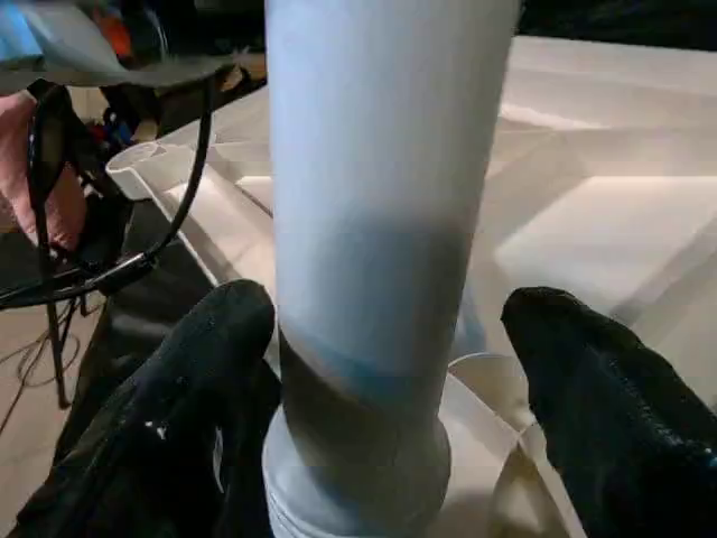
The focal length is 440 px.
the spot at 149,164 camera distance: 17.4 inches
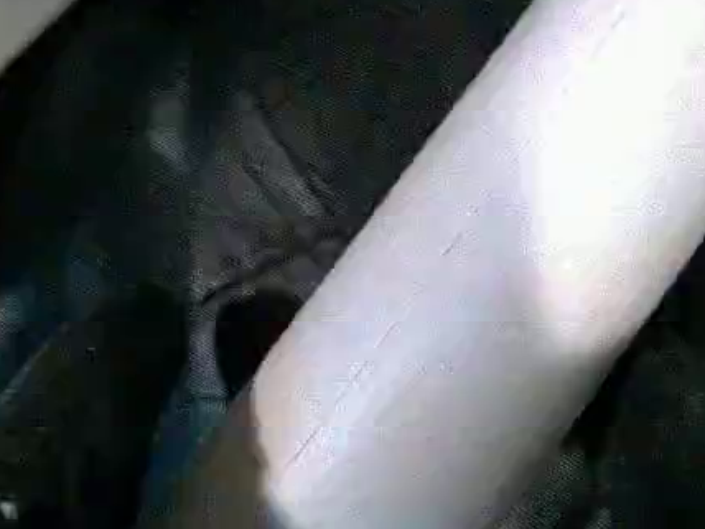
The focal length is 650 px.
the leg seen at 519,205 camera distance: 3.2 inches
